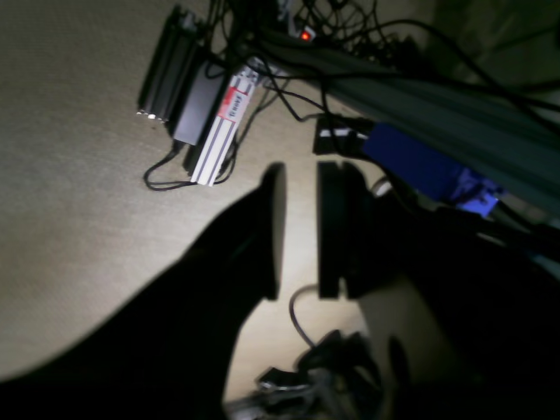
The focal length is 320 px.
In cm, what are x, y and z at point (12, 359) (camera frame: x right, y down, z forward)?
(-77.6, 43.7, 99.0)

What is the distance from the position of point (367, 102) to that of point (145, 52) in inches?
21.89

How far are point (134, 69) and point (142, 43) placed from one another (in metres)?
0.057

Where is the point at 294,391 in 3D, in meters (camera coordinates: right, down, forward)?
(0.084, 0.970, 1.680)

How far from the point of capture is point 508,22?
3.382 ft

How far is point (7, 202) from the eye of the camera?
77.7 centimetres

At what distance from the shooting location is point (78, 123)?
747 millimetres

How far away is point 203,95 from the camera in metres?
0.758

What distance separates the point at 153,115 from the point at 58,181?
0.893 feet

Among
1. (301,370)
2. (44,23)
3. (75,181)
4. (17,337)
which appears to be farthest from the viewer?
(301,370)

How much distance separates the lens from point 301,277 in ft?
4.330

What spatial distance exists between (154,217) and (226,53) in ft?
1.580

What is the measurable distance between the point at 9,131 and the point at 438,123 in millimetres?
826

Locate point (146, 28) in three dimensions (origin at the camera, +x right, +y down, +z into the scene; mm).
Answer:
(-279, -383, 702)

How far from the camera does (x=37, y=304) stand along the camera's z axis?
3.058 feet

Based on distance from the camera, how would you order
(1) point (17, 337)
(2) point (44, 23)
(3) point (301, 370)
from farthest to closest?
(3) point (301, 370) > (1) point (17, 337) > (2) point (44, 23)

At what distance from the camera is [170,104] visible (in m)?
0.755

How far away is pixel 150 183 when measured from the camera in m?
0.876

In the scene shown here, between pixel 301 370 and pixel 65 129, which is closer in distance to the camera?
pixel 65 129

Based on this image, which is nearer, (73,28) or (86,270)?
(73,28)

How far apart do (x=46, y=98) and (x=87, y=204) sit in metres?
0.258

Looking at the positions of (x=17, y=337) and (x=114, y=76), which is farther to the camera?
(x=17, y=337)

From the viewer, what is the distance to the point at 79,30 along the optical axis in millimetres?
664
